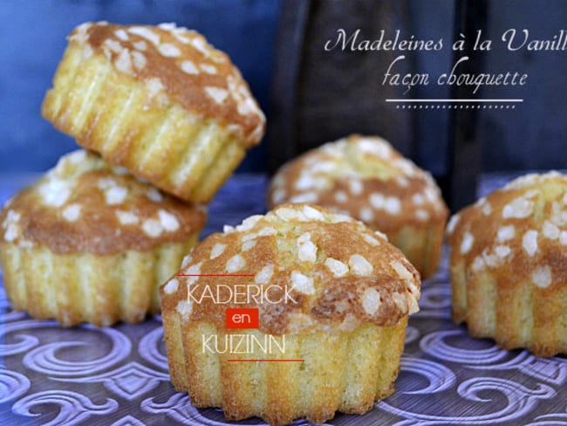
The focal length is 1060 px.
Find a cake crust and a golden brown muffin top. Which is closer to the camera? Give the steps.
Cake crust: at (179, 71), depth ≈ 33.9 cm
Golden brown muffin top: at (297, 274), depth ≈ 28.0 cm
Depths: 28.0 < 33.9
Answer: golden brown muffin top
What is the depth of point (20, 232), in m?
0.341
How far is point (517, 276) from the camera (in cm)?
31.8
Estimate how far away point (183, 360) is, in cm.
29.3
